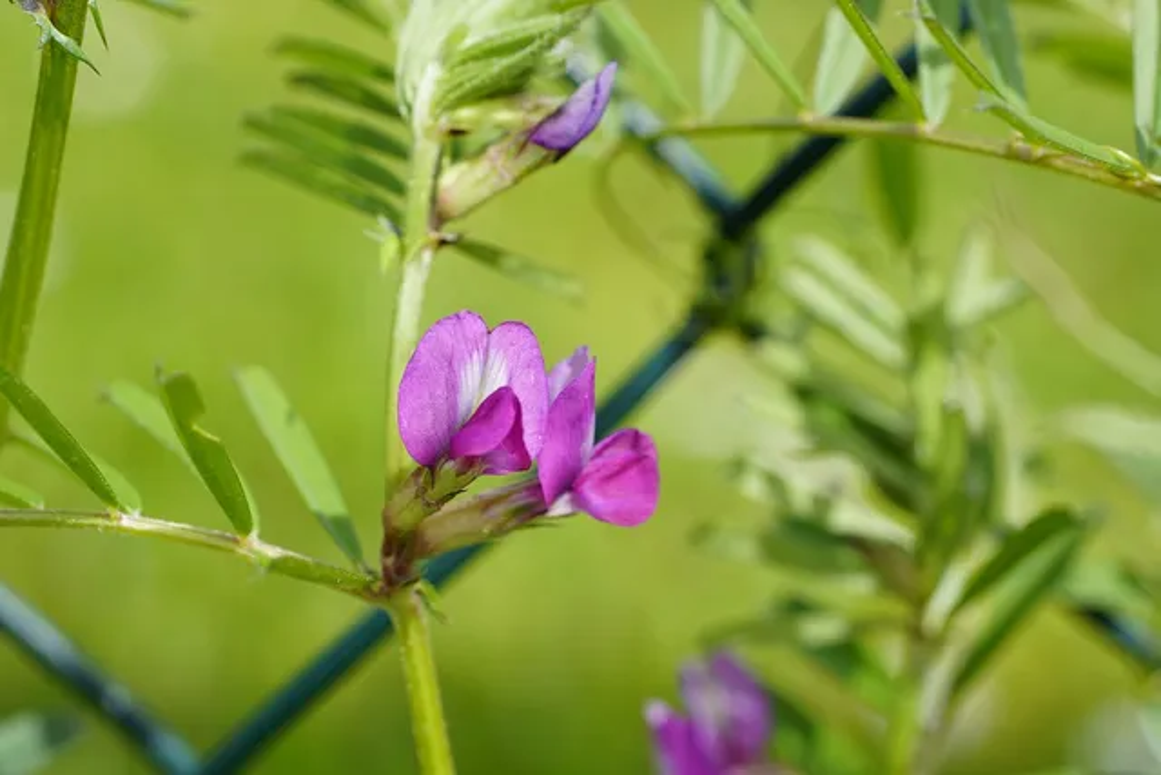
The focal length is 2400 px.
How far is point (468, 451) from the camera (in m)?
0.188
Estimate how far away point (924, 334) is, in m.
0.293
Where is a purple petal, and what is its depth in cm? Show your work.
Position in the image: (438, 385)
Edge pixels: (416, 461), (465, 311)
Span in pixels = √((465 - 416)² + (461 - 311)²) = 158 px
Actual span ≈ 1.2 cm
Distance from the camera = focal length · actual span / span in pixels = 2400 · 1.2 / 158 = 18.2 cm
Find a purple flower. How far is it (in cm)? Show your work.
Position in the image: (588, 465)
Edge pixels: (554, 367), (624, 525)
Span in pixels = √((624 - 554)² + (525 - 367)²) = 173 px
Actual span ≈ 1.4 cm
Distance from the camera = focal length · actual span / span in pixels = 2400 · 1.4 / 173 = 19.4 cm
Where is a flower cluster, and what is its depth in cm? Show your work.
Position in the image: (507, 434)
Edge pixels: (401, 434), (655, 452)
Span in pixels = √((655 - 401)² + (452 - 434)²) = 255 px
Actual span ≈ 2.0 cm
Distance from the camera = focal length · actual span / span in pixels = 2400 · 2.0 / 255 = 18.8 cm
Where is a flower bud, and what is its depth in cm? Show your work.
Position in the image: (525, 149)
Edge pixels: (438, 211), (615, 75)
Span in pixels = √((615 - 438)² + (211 - 75)²) = 223 px
Actual span ≈ 1.9 cm
Distance from the camera = focal length · actual span / span in pixels = 2400 · 1.9 / 223 = 20.4 cm
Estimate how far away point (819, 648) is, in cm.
29.1
